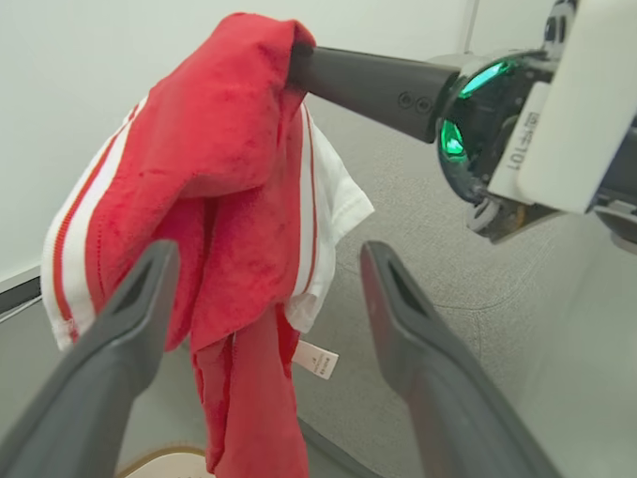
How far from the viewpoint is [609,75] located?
11.8 cm

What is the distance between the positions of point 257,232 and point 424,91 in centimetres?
7.4

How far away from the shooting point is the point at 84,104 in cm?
75.1

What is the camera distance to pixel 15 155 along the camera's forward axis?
2.244 feet

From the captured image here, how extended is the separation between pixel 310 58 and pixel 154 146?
2.68 inches

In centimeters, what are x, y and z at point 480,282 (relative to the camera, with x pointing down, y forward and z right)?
(4.0, 45.1, 15.0)

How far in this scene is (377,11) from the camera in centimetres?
138.7

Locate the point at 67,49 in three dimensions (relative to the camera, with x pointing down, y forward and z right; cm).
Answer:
(-31.2, 68.8, -40.9)

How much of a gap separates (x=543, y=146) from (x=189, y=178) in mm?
99

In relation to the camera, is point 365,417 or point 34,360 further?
point 34,360

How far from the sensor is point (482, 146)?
0.15 meters

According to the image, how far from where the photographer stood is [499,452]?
67 millimetres

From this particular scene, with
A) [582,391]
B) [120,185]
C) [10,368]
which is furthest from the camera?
[582,391]

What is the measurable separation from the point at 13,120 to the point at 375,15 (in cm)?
108.9

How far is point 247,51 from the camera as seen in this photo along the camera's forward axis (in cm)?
15.3

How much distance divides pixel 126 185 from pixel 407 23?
1.61 m

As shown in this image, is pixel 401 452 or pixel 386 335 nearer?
pixel 386 335

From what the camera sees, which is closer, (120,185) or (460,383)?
(460,383)

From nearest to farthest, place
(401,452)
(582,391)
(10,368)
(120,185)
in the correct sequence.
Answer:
1. (120,185)
2. (401,452)
3. (10,368)
4. (582,391)

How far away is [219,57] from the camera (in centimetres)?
15.3

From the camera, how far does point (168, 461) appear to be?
0.46 meters

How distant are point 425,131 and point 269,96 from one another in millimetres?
55

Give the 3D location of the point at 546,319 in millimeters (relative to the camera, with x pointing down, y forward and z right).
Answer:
(81, 493, 227)
